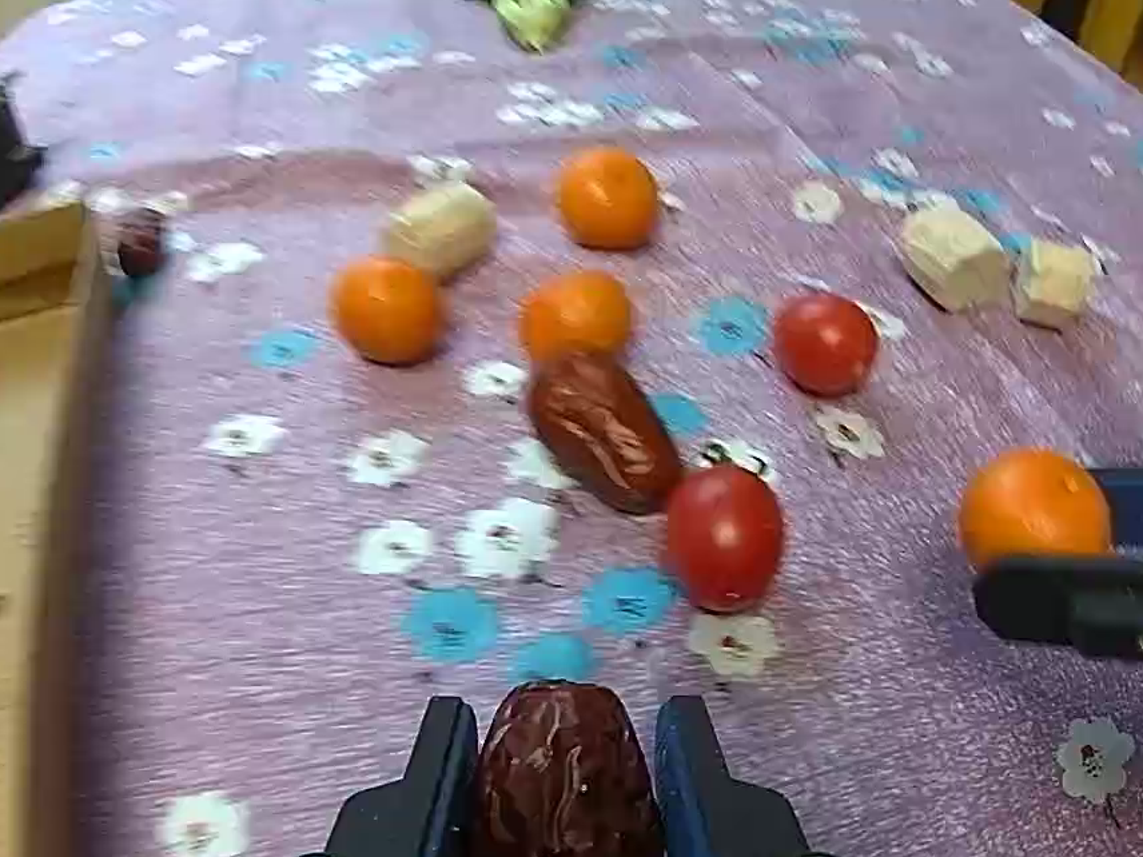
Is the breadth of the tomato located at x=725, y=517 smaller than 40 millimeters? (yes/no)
Yes
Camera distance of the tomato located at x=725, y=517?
Approx. 177 millimeters
